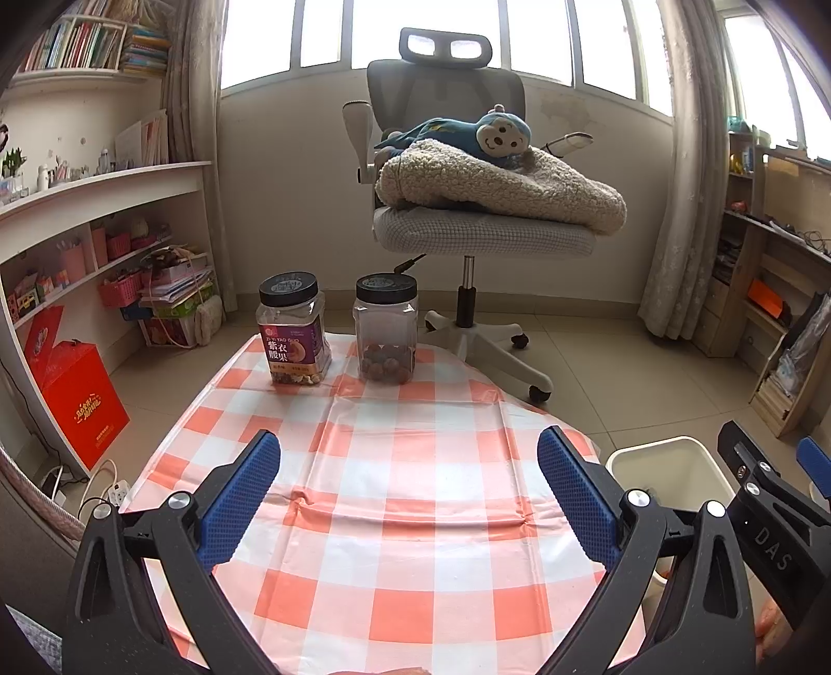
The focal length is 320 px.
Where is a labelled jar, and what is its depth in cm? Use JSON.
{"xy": [295, 332], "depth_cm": 46.1}
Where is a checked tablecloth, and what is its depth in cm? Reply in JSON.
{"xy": [405, 498], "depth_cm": 33.4}
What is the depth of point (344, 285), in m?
1.377
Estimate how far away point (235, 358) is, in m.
0.588
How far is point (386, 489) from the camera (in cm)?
34.5
